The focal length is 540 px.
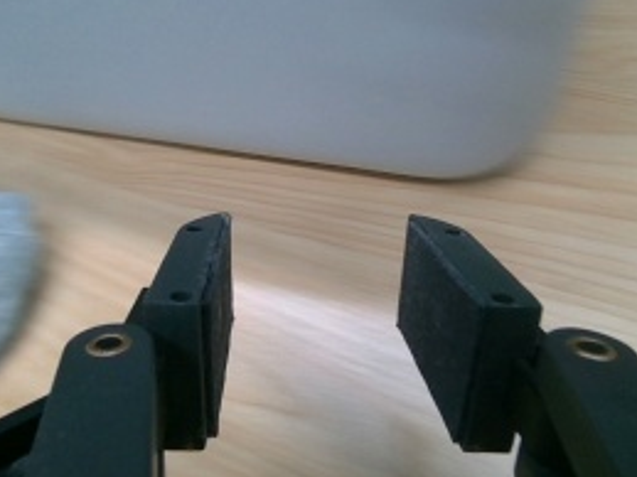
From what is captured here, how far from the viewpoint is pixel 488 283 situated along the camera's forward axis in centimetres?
8.0

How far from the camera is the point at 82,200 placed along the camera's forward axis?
188 mm

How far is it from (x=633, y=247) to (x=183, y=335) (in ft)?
0.410

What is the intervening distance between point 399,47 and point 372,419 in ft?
0.287

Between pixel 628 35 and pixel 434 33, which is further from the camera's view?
pixel 628 35

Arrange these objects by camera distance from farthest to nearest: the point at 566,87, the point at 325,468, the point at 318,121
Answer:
the point at 566,87 → the point at 318,121 → the point at 325,468

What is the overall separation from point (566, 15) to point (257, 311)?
0.102 meters

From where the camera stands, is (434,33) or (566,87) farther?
(566,87)

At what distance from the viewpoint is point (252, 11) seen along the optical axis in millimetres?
133

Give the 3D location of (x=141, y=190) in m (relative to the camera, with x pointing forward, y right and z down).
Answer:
(0.186, -0.063, -0.017)

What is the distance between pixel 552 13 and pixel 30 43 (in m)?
0.156

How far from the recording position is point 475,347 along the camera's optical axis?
0.250ft

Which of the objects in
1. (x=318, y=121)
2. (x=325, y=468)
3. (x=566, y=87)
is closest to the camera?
(x=325, y=468)

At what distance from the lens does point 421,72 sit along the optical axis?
133mm

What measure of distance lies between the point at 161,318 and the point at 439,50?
0.300 feet

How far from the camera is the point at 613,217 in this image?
0.152m

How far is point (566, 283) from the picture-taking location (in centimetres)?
14.1

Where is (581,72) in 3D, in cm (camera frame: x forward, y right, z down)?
(19.2, 9.0, -5.7)

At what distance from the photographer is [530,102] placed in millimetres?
139

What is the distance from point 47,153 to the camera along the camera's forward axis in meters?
0.208

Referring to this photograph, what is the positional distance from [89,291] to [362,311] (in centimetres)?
8.5

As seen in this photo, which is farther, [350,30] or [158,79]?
[158,79]

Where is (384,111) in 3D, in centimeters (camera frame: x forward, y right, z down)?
(14.7, 1.8, -3.4)
